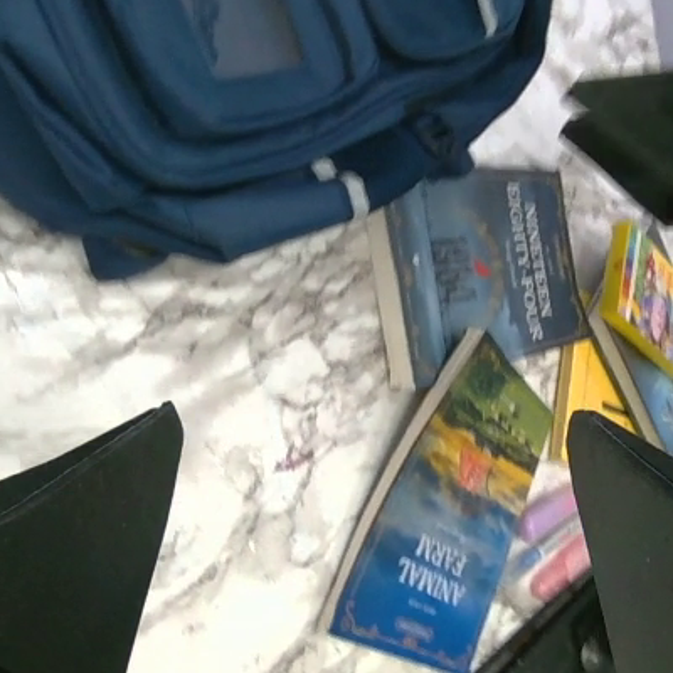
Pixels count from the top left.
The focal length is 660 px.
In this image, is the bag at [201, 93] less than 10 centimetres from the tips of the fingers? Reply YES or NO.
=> NO.
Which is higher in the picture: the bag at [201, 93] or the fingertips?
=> The bag at [201, 93].
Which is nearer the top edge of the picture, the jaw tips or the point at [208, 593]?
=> The jaw tips.
